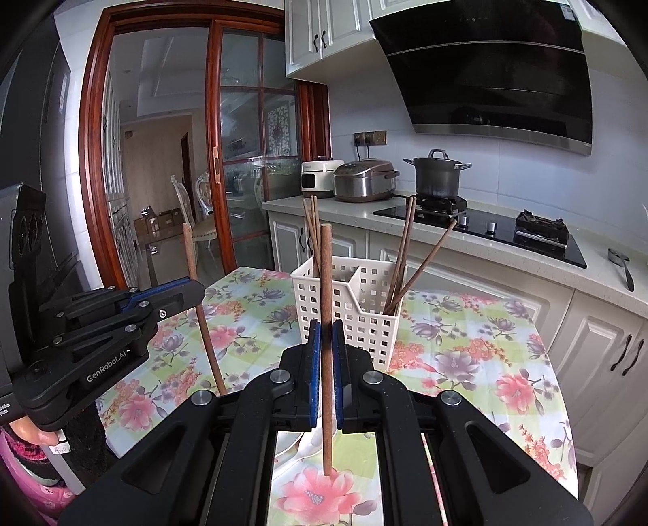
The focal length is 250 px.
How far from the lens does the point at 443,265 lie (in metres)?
0.730

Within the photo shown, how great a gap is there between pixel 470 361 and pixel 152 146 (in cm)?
612.3

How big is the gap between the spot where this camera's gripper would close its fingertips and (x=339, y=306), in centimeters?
19.9

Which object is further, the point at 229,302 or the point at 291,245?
the point at 291,245

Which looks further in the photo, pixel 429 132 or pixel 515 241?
pixel 429 132

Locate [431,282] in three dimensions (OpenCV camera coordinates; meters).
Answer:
(0.351, 0.050, 0.780)

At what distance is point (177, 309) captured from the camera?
0.144m

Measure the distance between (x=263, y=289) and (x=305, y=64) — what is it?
133.4 cm

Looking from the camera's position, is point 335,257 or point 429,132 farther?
point 429,132

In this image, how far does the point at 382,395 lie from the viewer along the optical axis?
0.071 metres

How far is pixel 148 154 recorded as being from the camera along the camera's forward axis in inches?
158.29

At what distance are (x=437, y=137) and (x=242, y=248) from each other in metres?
1.374

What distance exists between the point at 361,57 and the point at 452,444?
1.496 m

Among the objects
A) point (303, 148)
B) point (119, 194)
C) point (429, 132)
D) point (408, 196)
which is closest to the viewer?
point (429, 132)

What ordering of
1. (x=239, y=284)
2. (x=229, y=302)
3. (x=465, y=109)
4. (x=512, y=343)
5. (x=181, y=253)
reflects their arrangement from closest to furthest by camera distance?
(x=512, y=343) → (x=229, y=302) → (x=239, y=284) → (x=465, y=109) → (x=181, y=253)

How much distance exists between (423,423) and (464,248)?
68.1 cm

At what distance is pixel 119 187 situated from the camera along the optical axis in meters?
2.182

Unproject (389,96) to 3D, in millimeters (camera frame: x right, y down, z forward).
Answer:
(374, -1011, 1187)

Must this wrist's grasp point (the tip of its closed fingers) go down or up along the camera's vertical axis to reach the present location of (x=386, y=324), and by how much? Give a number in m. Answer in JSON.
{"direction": "down", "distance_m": 0.037}

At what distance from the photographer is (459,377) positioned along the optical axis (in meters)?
0.318

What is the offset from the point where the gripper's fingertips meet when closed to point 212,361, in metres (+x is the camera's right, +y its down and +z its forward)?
(-0.100, 0.046, 0.063)

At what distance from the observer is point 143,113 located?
2.942 meters

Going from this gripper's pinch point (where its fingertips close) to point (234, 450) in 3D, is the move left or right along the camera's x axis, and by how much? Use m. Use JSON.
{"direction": "left", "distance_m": 0.024}

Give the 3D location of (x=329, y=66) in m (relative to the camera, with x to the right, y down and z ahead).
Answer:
(0.021, -1.176, 1.114)

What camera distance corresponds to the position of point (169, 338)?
0.428 metres

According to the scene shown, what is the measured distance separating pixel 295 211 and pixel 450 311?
36.33 inches

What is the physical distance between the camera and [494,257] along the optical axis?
1.857 ft
